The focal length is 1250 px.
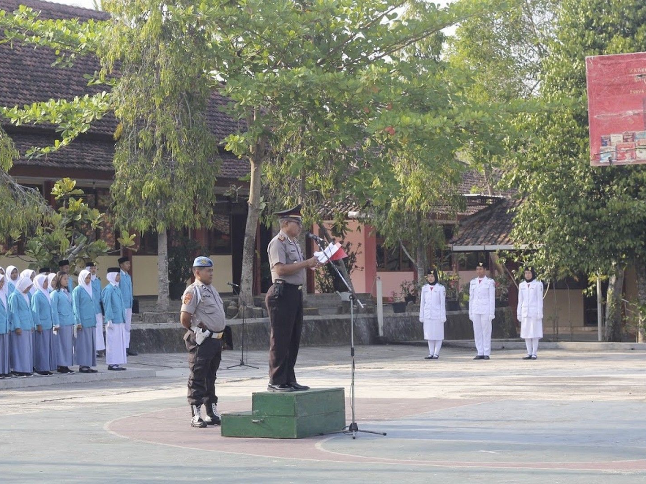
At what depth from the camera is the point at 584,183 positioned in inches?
1109

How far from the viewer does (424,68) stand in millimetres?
25425

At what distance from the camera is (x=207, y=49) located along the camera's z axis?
2494cm

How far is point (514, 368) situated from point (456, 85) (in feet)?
21.5

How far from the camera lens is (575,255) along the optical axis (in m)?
28.2

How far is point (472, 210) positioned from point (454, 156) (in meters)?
12.9

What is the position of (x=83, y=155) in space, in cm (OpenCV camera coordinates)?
(-531, -192, 2770)

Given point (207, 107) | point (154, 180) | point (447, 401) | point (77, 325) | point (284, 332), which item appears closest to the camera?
point (284, 332)

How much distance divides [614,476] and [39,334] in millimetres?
12445

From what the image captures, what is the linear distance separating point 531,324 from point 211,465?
15833 mm

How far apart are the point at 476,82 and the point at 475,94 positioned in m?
10.2

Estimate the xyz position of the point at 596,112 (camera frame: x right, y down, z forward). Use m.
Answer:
(3.23, -1.53, 14.84)

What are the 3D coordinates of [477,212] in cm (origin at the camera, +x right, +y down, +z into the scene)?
(457, -89, 3723)

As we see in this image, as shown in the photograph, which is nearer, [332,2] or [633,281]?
[332,2]

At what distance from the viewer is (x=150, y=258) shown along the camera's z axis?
3197cm

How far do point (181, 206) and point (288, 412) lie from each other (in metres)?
14.0

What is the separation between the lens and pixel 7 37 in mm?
25871

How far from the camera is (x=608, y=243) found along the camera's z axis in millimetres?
27772

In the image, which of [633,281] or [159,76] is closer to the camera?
[159,76]

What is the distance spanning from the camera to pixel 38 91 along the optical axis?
2893 cm

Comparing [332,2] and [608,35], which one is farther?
[608,35]

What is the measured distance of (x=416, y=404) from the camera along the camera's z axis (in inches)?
579

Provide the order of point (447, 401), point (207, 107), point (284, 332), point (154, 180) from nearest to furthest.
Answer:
point (284, 332), point (447, 401), point (154, 180), point (207, 107)
